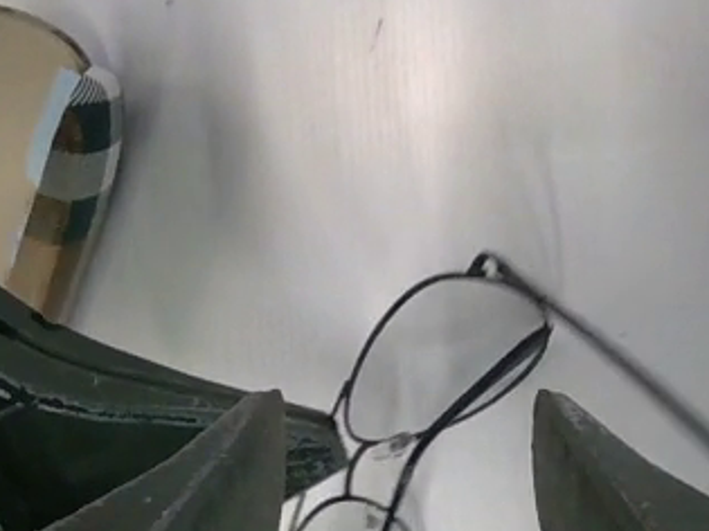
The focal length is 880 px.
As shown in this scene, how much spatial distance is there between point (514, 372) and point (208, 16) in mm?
173

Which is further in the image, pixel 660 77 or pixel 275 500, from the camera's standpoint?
pixel 660 77

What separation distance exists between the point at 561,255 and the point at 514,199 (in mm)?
22

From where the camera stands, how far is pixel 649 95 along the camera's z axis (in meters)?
0.234

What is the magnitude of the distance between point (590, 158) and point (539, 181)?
17mm

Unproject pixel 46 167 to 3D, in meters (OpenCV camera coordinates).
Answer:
(-0.100, -0.032, 0.294)

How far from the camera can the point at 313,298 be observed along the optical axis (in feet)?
0.999

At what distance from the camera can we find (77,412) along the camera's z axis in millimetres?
196

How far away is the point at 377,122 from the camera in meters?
0.288

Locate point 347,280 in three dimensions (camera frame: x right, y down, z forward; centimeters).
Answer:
(-0.2, 0.4, 29.6)

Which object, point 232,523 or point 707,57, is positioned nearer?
point 232,523

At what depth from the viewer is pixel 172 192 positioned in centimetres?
34.5

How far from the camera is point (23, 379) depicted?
19.0 cm

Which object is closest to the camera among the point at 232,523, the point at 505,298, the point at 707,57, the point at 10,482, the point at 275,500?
the point at 232,523

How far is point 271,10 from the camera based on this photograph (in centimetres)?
31.3

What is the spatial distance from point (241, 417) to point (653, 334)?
142 millimetres

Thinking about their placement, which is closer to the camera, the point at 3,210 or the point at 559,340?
the point at 559,340

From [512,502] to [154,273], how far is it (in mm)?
169

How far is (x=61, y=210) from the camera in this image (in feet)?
0.989

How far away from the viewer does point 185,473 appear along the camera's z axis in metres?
0.106

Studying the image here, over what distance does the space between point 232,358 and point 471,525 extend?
109mm

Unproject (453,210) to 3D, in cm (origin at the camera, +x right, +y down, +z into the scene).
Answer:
(3.0, -1.7, 27.2)

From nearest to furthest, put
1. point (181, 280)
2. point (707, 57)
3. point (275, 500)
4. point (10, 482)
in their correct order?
point (275, 500)
point (10, 482)
point (707, 57)
point (181, 280)
